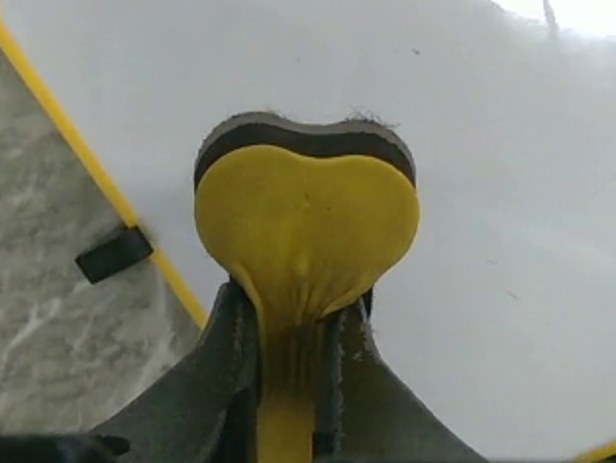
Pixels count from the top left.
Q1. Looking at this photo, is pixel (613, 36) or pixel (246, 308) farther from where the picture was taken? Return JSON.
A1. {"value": "pixel (613, 36)"}

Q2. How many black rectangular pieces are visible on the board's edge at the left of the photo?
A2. One.

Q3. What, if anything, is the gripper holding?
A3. A yellow, heart-shaped eraser.

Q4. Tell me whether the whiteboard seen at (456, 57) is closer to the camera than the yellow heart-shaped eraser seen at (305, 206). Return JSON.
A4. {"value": false}

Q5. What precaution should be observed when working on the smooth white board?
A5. Avoid scratching its surface.

